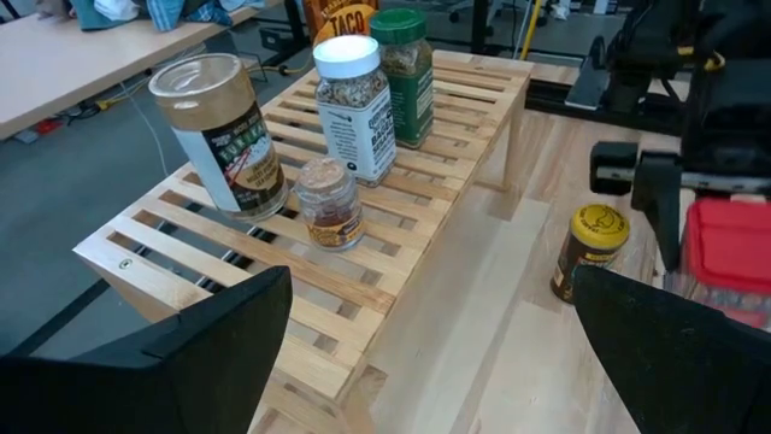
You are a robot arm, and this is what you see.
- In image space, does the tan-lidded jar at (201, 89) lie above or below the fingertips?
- In the picture, the tan-lidded jar at (201, 89) is above the fingertips.
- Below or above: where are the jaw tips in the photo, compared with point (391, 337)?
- In the photo, the jaw tips are above point (391, 337).
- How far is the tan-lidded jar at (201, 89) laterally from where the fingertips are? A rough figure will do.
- Something like 122 mm to the left.
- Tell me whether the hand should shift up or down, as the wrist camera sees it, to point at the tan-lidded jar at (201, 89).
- The answer is up.
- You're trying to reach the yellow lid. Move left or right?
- Should be right.
